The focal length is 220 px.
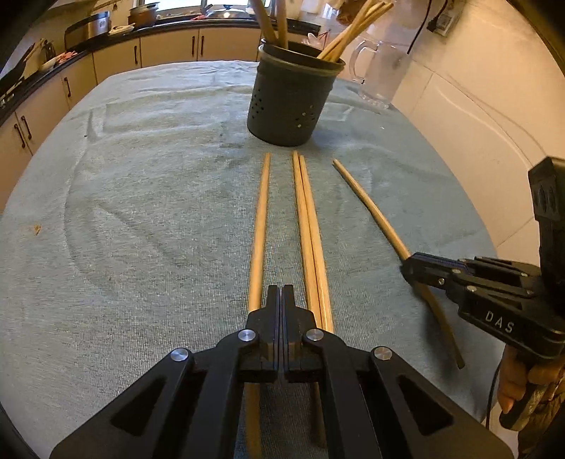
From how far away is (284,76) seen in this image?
0.145 m

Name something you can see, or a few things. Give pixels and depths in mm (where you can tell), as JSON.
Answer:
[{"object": "dark perforated utensil holder", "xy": [292, 102], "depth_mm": 167}, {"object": "white wall", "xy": [476, 88]}, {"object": "grey-green towel", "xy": [141, 211], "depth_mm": 136}, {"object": "clear glass pitcher", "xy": [381, 76]}, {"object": "single chopstick", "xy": [259, 226], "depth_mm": 150}]

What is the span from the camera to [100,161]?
0.152 metres

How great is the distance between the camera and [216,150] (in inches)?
7.30

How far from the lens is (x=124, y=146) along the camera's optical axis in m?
0.168

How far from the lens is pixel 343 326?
12.5 cm

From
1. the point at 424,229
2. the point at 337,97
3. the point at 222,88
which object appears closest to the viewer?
the point at 424,229

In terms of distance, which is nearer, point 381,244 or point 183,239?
point 183,239

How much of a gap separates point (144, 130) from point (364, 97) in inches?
16.89

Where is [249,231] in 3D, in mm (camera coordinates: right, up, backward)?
(-22, 3, -148)

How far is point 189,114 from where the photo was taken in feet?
0.698

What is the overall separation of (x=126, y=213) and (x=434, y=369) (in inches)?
10.56

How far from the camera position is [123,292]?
10.5 cm

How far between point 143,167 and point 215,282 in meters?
0.127

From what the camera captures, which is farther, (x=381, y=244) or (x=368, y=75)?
(x=368, y=75)

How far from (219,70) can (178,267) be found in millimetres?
388

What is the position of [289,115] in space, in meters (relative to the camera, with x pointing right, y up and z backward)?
(0.008, 0.110, -0.179)

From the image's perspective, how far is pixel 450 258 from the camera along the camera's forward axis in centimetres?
18.1
